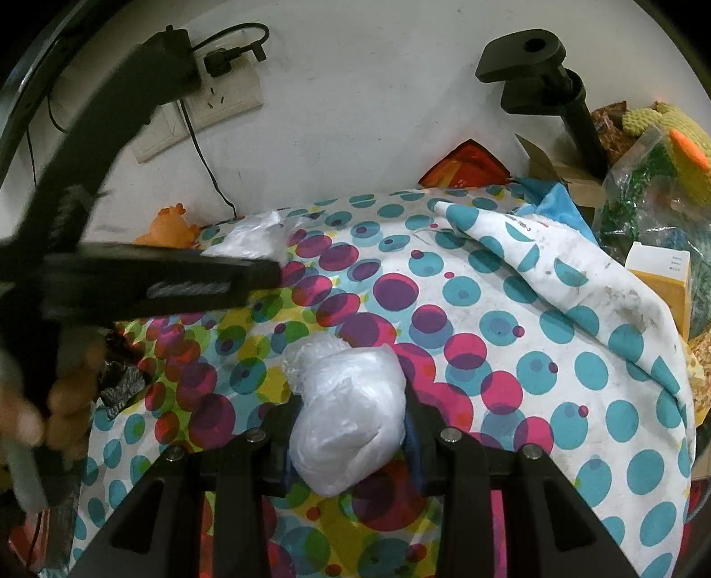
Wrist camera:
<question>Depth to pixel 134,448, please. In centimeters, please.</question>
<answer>~11.6 centimeters</answer>
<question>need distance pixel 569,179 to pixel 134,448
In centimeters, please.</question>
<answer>~40.6 centimeters</answer>
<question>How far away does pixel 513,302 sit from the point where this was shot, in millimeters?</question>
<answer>~148 millimeters</answer>
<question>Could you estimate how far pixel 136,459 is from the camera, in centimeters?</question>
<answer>~11.0 centimeters</answer>
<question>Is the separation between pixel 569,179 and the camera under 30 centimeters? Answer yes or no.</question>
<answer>yes</answer>
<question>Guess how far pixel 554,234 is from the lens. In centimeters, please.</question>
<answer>~13.5 centimeters</answer>
